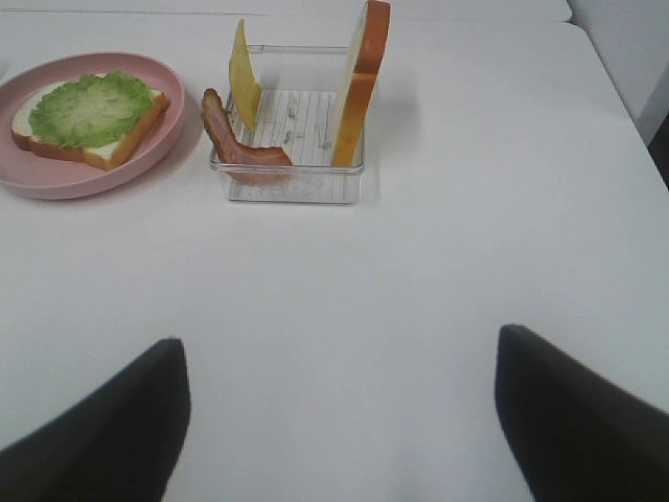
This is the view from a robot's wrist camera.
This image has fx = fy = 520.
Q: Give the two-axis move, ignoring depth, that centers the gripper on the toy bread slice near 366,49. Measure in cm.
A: right by 3.2, then up by 5.9
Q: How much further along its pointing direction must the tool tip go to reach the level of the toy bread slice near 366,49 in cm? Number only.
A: 33.2
